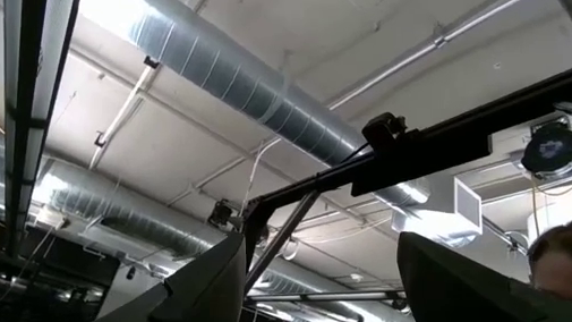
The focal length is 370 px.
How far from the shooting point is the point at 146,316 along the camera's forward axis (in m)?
0.059

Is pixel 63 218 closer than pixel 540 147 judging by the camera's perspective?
No

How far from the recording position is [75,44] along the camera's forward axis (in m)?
2.776

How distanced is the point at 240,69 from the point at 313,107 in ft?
1.558

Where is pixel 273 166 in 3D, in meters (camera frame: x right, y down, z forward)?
(-0.119, 0.052, 3.521)

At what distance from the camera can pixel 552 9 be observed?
1.709 m

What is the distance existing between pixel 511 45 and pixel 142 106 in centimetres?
276.1

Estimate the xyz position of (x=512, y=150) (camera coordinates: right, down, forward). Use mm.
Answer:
(1547, -72, 2498)

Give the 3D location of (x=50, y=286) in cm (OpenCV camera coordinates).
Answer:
(-361.3, 191.9, 547.3)

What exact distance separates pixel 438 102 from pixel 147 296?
2492mm

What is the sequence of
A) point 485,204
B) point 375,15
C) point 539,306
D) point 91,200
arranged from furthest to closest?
point 91,200
point 485,204
point 375,15
point 539,306

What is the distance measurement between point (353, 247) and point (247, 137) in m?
2.165

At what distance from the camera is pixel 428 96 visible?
2.310 meters

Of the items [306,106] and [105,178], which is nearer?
[306,106]

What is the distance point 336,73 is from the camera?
2356 millimetres

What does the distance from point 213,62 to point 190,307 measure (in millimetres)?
1918

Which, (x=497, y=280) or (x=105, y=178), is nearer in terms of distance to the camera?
(x=497, y=280)

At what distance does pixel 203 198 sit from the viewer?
4532 mm

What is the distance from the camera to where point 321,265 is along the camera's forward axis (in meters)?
5.323

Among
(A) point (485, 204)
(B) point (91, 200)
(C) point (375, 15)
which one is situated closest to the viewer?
(C) point (375, 15)

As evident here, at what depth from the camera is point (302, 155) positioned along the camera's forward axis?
10.728 feet

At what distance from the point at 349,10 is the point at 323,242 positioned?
10.604 ft

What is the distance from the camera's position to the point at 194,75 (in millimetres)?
1913
